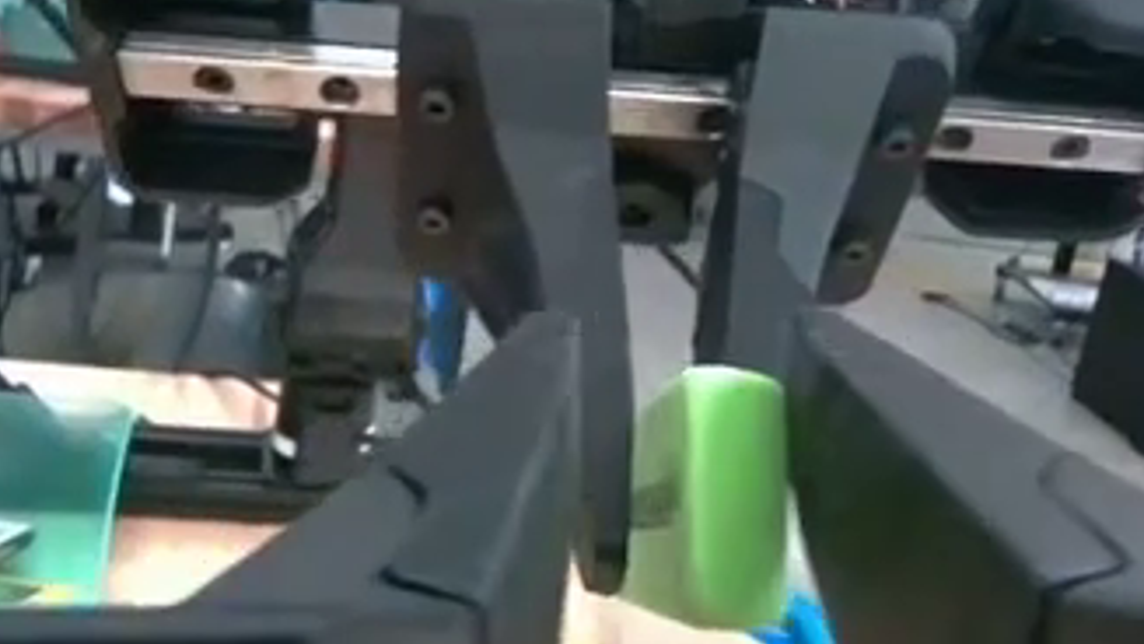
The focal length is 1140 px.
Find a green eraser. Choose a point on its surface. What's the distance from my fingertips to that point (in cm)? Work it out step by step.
Where the fingertips would meet: at (702, 369), depth ≈ 10.9 cm
Green eraser: at (704, 582), depth ≈ 10.3 cm
Forward = object depth - fingertip depth = 10.3 - 10.9 = -0.6 cm
Right of the fingertips ≈ 0.0 cm
Down from the fingertips ≈ 1.8 cm
Distance = √(forward² + right² + down²) = √((-0.6)² + 0.0² + 1.8²) = 1.9 cm
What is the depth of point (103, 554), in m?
0.52
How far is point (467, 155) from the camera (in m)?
0.17
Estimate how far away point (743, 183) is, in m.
0.15
